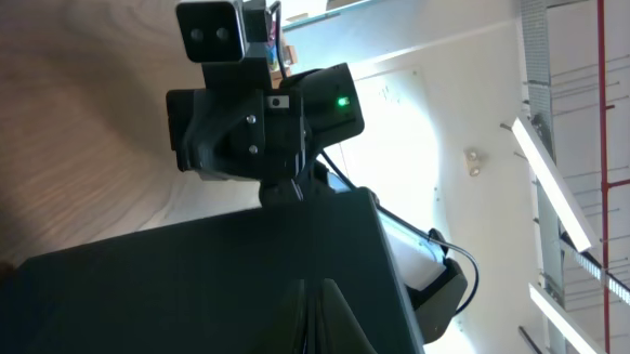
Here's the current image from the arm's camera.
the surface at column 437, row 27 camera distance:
10 feet
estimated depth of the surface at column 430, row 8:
10 feet
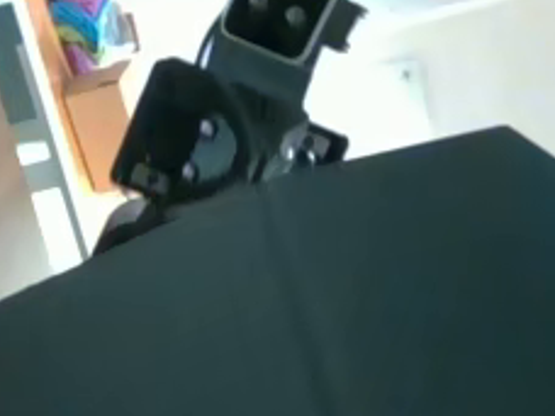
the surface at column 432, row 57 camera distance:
11 feet
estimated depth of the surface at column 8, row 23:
4 feet
